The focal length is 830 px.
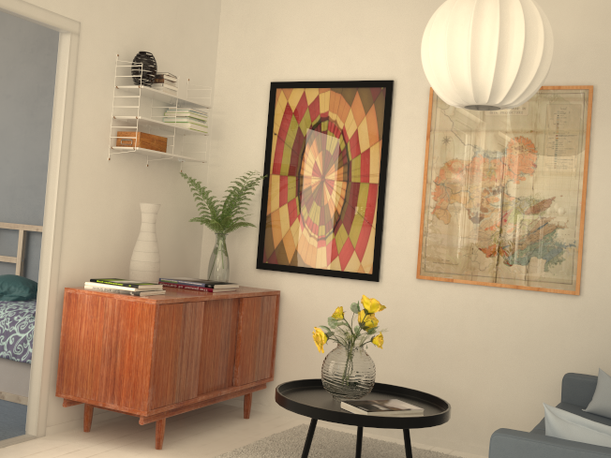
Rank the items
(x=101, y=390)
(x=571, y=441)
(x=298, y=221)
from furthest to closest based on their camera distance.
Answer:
(x=298, y=221)
(x=101, y=390)
(x=571, y=441)

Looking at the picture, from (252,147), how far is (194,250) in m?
0.73

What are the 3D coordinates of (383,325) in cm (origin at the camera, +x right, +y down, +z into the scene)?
(43, 53, 467)

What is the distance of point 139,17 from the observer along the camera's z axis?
4437 mm

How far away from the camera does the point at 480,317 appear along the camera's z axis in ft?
14.6

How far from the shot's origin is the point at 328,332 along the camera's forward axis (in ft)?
12.4

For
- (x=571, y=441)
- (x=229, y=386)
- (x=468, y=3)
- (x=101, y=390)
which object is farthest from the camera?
(x=229, y=386)

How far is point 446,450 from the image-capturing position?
4.47 metres

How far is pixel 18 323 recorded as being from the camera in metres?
4.67

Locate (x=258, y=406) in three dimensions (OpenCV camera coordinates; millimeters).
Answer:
(-284, 1053, 4980)

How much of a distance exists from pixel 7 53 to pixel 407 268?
3398 mm

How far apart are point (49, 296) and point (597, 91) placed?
2.89m

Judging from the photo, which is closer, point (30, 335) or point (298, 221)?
point (30, 335)

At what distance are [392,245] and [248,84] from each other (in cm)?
135

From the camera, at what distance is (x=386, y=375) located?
4656 millimetres

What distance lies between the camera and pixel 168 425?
14.6 feet

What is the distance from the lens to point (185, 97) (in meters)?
4.90

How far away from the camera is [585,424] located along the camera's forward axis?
105 inches

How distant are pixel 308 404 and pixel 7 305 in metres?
2.21

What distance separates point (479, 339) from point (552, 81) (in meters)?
1.39

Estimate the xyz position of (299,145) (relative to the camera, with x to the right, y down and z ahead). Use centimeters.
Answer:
(-4, -49, 491)

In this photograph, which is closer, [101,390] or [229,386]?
[101,390]

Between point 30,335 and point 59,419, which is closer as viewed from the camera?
point 59,419
